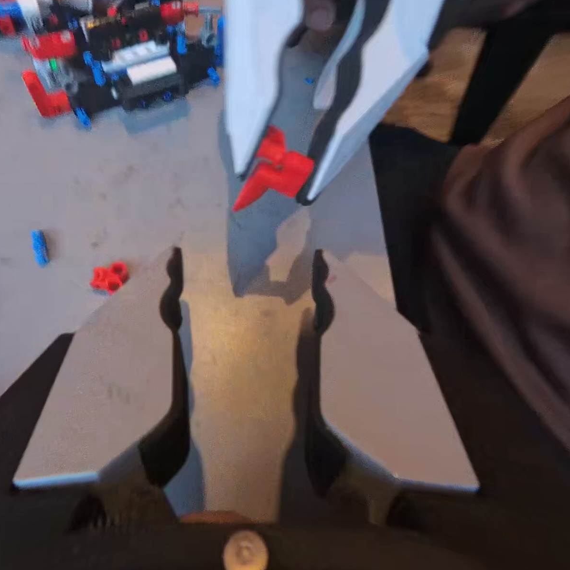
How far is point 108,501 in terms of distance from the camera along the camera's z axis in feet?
0.202

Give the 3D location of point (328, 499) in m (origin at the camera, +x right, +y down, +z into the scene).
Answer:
(0.016, 0.083, 0.151)

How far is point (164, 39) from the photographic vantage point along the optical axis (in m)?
0.207

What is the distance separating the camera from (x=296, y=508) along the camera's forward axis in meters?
0.148

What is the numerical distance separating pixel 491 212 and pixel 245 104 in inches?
6.83

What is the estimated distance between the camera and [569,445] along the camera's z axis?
0.184m

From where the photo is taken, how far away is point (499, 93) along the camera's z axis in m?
0.413

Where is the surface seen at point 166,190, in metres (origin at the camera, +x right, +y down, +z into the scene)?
(-0.064, -0.050, 0.197)

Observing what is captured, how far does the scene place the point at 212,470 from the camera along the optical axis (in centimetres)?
14.8

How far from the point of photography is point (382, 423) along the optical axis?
0.073 metres

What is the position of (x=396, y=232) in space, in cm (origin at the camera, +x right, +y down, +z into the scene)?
(8.6, -4.2, 31.8)

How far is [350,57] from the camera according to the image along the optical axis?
5.20 inches

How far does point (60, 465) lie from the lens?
0.060 meters
